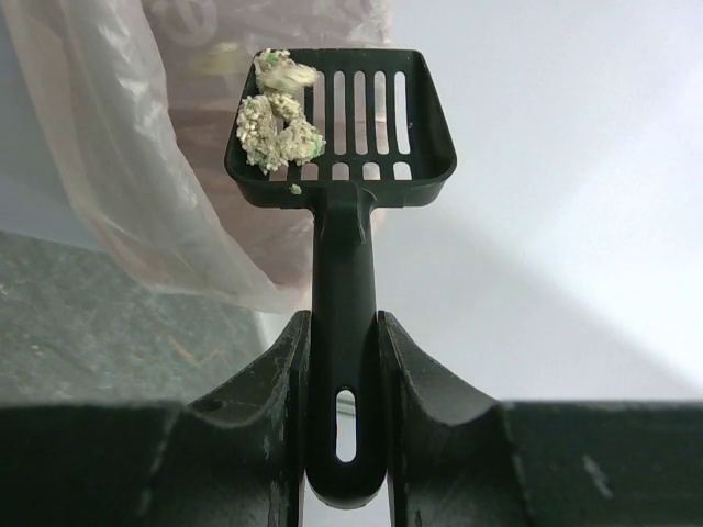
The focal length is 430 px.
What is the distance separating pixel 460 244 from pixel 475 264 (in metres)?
0.035

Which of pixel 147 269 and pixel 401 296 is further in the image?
pixel 401 296

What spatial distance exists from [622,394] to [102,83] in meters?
0.717

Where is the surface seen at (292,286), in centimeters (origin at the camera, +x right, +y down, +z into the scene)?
(-2.4, 0.9, 18.4)

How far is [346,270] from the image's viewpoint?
0.476 ft

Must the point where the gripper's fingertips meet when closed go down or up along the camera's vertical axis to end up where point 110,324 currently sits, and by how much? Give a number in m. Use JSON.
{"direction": "down", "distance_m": 0.042}

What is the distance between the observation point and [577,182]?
0.463 metres

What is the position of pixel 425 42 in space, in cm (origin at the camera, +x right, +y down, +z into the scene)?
(7.7, -22.4, 43.0)

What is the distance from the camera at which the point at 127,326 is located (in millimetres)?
450

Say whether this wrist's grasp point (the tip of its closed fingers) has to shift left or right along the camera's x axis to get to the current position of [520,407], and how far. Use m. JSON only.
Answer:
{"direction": "right", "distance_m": 0.016}

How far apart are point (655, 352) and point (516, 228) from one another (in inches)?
10.01

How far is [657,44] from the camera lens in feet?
1.232

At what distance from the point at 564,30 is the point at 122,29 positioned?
422 millimetres

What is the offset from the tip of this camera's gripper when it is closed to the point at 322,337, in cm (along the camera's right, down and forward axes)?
(-0.6, 0.4, -1.6)

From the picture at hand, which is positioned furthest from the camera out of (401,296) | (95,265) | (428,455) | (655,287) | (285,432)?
(401,296)

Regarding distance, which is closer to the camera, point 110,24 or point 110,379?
point 110,24

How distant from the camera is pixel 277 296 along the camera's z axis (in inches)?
6.46

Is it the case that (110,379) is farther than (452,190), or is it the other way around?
(452,190)

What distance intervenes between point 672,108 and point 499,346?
14.24 inches

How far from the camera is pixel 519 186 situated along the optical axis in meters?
0.485

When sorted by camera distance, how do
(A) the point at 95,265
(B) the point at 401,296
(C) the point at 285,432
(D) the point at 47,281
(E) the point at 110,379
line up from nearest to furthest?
(C) the point at 285,432, (D) the point at 47,281, (A) the point at 95,265, (E) the point at 110,379, (B) the point at 401,296

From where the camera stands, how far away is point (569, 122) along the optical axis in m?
0.432

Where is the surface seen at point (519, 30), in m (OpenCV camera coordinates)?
(0.160, -0.221, 0.400)

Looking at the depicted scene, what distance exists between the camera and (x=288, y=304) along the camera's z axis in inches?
7.02

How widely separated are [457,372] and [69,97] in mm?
669

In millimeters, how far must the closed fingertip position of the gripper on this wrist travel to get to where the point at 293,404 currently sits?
59

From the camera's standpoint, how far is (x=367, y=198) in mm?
174
